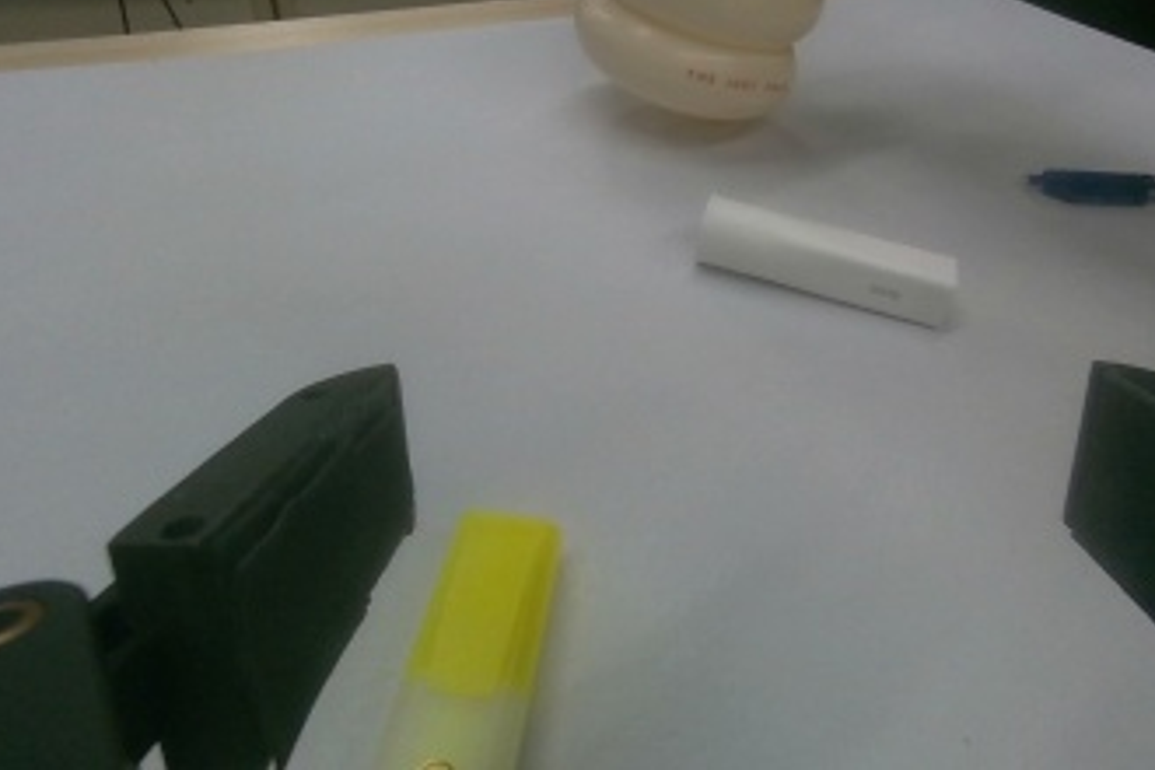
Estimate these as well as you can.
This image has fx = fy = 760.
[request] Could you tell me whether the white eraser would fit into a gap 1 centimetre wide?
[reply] No
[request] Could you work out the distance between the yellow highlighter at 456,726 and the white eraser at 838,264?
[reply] 18.3 centimetres
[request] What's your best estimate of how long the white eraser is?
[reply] 8.7 centimetres
